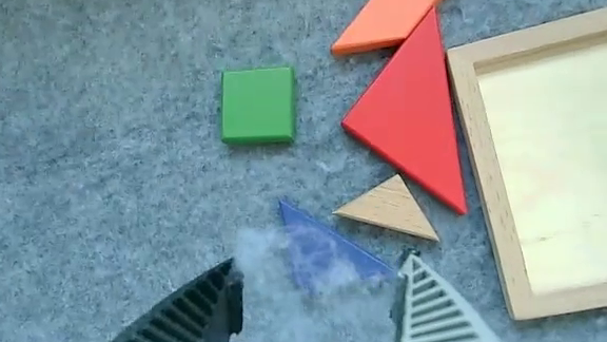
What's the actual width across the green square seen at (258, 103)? 3.6 cm
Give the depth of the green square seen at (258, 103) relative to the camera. 22.4 cm
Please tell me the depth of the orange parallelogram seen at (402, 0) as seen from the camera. 21.7 cm
